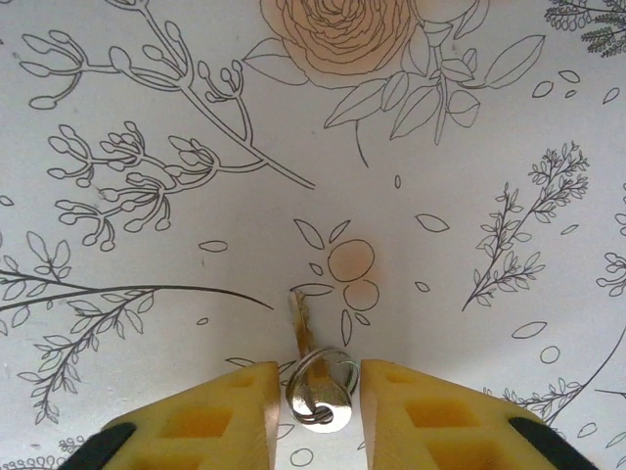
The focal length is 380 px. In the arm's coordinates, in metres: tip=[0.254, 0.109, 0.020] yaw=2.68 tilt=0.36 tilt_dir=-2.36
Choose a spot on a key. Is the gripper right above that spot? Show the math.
Key: pixel (323, 401)
Going straight down, the gripper lands at: (317, 370)
Error right in the picture ≈ 0.001 m
Error up in the picture ≈ -0.007 m
Picture right, in the arm's axes = (cos(yaw), sin(yaw)) = (cos(2.68), sin(2.68)) = (-0.895, 0.445)
Picture up, in the arm's axes = (-sin(yaw), cos(yaw)) = (-0.445, -0.895)
Move = error right × picture right + error up × picture up = 0.001 × (-0.895, 0.445) + (-0.007) × (-0.445, -0.895) = (0.002, 0.007) m
Target = tip + move = (0.254, 0.109) + (0.002, 0.007) = (0.256, 0.116) m
Distance to move = √(0.002² + 0.007²) = 0.007 m
Lined up (within 0.02 m)? 0.007 < 0.02, so yes
